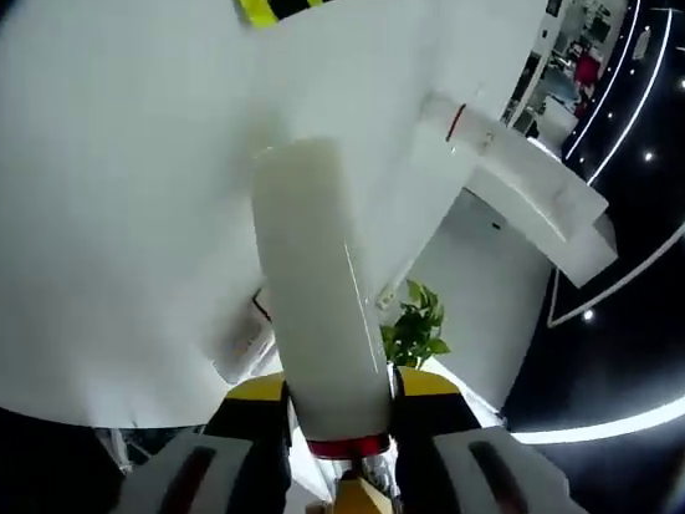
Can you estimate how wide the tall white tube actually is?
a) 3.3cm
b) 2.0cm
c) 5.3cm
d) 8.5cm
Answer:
a)
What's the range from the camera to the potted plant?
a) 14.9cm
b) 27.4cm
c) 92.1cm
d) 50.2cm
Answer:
c)
